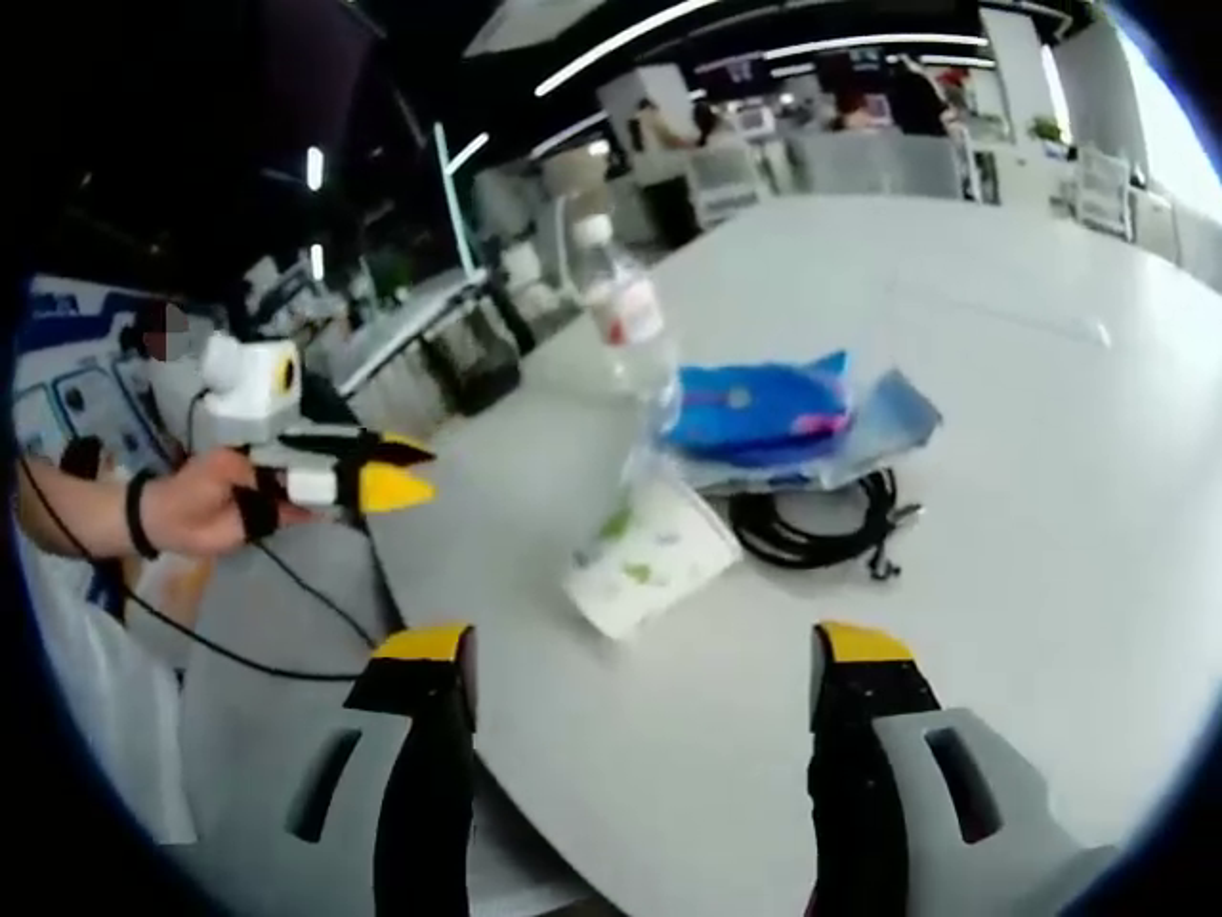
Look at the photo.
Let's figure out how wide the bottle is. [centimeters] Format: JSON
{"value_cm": 5.7}
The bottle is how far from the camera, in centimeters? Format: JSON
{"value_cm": 31.1}
